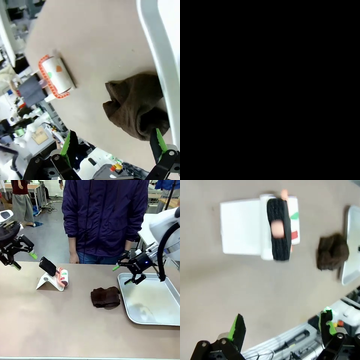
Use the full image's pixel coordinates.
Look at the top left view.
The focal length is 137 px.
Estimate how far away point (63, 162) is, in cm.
8.2
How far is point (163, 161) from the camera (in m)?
0.080
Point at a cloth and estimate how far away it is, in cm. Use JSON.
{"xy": [136, 105], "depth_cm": 19.6}
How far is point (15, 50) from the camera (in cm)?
122.9
